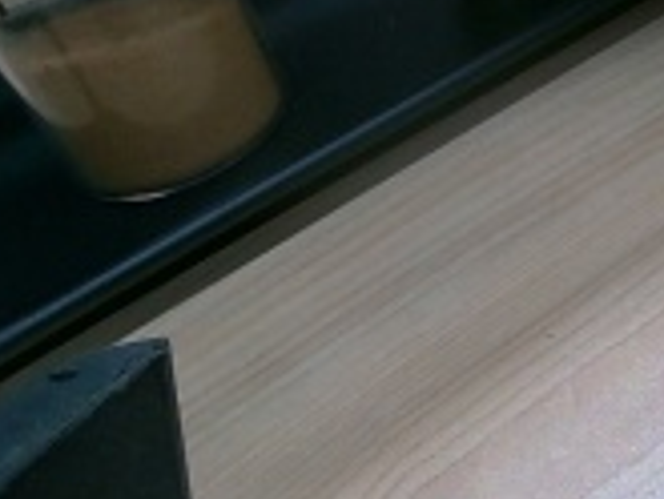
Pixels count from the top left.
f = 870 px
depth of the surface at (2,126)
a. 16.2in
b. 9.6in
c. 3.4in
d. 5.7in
b
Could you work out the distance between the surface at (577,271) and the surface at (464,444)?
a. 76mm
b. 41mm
b
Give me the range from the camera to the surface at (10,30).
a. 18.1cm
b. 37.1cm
a
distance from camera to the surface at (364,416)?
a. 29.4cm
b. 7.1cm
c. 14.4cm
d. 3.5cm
c
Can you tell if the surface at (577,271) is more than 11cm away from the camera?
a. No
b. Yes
b
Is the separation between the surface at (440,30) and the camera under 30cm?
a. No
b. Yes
b
